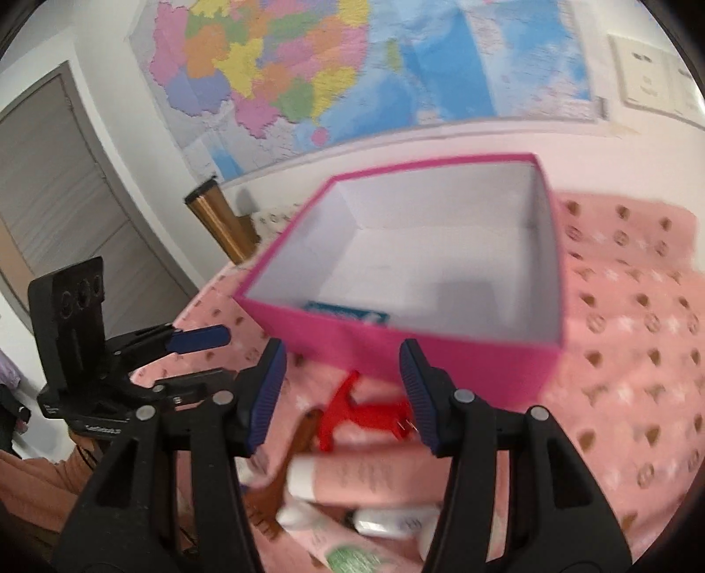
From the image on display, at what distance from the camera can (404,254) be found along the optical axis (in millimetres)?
362

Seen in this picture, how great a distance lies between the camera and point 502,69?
0.193 meters

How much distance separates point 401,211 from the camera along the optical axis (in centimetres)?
38.2

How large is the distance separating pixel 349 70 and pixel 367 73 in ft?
0.087

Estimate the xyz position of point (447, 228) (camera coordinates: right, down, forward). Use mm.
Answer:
(150, -68, 358)

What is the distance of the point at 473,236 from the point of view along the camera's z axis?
0.326 metres

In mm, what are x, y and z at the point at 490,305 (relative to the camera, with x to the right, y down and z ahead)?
(153, 30, 249)

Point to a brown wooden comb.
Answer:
(282, 476)

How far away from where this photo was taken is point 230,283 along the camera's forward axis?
0.520 metres

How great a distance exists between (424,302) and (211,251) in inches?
40.73

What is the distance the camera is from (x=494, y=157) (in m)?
0.254

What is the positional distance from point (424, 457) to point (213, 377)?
15.9cm

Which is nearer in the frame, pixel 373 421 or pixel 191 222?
pixel 373 421

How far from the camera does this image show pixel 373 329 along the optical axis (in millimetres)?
165

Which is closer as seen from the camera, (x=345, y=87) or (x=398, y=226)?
(x=345, y=87)

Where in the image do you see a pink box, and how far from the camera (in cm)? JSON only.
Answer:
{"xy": [441, 353], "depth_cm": 15.0}

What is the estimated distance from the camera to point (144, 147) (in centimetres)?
75.7

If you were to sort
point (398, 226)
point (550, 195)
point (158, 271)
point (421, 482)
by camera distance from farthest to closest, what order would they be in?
point (158, 271) → point (398, 226) → point (550, 195) → point (421, 482)

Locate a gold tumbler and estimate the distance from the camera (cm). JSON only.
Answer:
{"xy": [220, 225], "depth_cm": 52.2}

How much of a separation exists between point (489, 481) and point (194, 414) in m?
0.081
